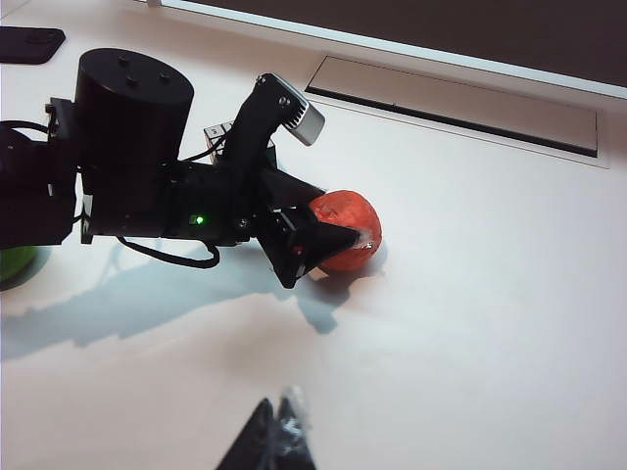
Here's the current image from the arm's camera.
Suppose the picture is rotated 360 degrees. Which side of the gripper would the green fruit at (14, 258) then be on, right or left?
left
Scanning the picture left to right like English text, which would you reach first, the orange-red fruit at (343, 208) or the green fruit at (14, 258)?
the green fruit
